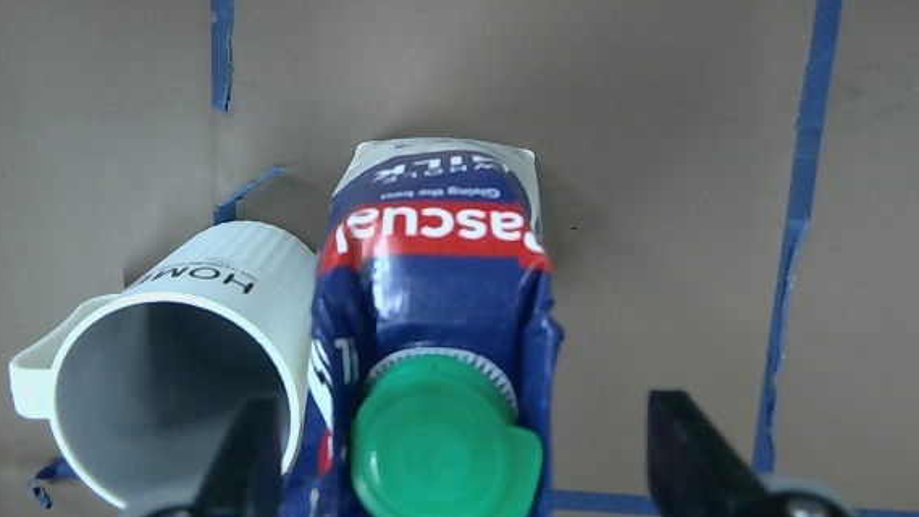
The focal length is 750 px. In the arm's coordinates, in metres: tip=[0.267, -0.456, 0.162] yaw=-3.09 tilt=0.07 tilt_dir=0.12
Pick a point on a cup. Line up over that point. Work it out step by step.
Cup: at (138, 382)
Spot straight below the gripper: (460, 422)
Offset right in the picture ≈ -0.129 m
Offset up in the picture ≈ -0.047 m (measured parallel to the ground, though from here the point appears above the landing spot)
Picture right, in the arm's axes = (cos(yaw), sin(yaw)) = (cos(-3.09), sin(-3.09)) = (-0.999, -0.052)
Picture up, in the arm's axes = (-sin(yaw), cos(yaw)) = (0.052, -0.999)
Move = offset right × picture right + offset up × picture up = -0.129 × (-0.999, -0.052) + (-0.047) × (0.052, -0.999) = (0.126, 0.054) m
Target = tip + move = (0.267, -0.456) + (0.126, 0.054) = (0.393, -0.402) m
Length of the move = √(0.126² + 0.054²) = 0.137 m
Lined up to begin with (within 0.02 m)? 0.137 ≥ 0.02, so no
